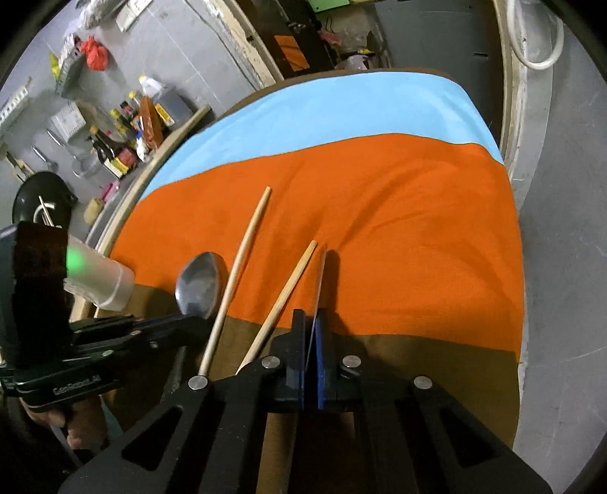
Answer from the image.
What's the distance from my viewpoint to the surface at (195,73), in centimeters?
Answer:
roughly 49 cm
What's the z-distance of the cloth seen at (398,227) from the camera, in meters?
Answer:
roughly 0.12 m
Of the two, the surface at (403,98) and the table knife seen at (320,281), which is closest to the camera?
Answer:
the table knife seen at (320,281)
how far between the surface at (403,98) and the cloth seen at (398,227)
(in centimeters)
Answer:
roughly 15 cm
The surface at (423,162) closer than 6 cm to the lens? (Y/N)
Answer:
N
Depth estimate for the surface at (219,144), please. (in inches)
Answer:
roughly 10 in
